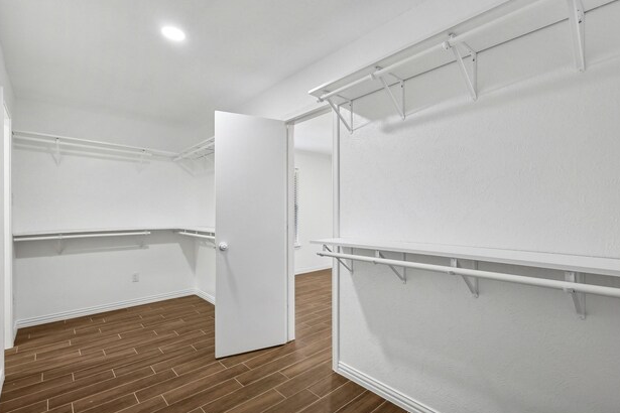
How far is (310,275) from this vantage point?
581 centimetres

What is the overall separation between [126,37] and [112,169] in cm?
214

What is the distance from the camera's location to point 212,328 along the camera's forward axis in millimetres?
3155

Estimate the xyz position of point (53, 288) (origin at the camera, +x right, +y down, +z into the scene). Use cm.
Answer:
(-284, 91, 341)

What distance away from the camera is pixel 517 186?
1396 millimetres

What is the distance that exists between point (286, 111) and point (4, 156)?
101 inches

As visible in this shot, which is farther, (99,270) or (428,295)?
(99,270)

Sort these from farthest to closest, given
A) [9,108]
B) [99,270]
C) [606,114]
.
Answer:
[99,270] > [9,108] > [606,114]

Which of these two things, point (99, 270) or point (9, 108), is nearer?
point (9, 108)

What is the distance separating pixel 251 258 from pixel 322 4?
1.93m

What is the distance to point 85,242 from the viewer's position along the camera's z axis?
11.8ft

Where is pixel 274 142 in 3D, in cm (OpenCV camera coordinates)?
(-32, -57, 275)

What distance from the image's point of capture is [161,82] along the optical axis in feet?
9.65

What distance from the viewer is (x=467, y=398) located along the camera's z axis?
5.11ft

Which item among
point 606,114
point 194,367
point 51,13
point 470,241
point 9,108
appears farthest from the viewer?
point 9,108

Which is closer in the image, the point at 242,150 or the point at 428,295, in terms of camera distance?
the point at 428,295

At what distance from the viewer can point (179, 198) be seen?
14.3 ft

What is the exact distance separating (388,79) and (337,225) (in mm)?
1016

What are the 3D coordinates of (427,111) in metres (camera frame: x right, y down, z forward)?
(0.66, -0.54, 1.73)

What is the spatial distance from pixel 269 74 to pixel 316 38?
26.7 inches

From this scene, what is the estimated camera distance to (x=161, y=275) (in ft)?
13.6

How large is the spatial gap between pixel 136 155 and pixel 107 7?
2.42m

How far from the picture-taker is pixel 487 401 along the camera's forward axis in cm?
149
